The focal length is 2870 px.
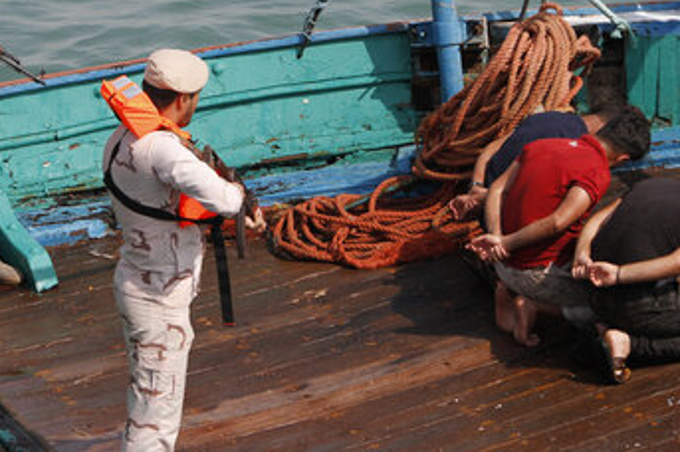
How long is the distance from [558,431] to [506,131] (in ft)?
11.4

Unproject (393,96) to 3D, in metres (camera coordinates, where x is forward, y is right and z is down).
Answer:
(15.98, 0.30, -0.72)

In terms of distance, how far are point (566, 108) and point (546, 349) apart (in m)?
2.52

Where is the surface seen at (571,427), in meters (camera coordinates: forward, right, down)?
(10.76, 0.87, 0.75)

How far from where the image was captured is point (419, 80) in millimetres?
15884

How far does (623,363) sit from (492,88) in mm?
3111

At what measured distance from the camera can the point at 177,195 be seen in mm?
9160

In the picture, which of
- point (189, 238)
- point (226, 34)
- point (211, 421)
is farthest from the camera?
point (226, 34)

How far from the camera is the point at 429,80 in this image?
15.9 metres

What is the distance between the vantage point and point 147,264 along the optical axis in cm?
927

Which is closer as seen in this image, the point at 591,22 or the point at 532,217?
the point at 532,217

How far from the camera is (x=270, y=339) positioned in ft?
40.8

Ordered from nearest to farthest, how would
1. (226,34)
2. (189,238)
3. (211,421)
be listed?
(189,238)
(211,421)
(226,34)

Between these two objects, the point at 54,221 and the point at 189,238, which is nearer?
the point at 189,238

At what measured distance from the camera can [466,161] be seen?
1422 cm

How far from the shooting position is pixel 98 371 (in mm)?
11873

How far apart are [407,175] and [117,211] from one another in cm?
580

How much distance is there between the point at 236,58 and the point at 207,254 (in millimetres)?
1700

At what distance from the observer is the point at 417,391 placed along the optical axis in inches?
452

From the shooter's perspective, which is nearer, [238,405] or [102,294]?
[238,405]

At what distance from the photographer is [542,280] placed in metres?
11.9

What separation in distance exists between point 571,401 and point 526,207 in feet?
3.88

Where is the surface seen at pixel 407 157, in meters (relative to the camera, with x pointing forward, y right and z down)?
(15.52, 0.36, -0.37)
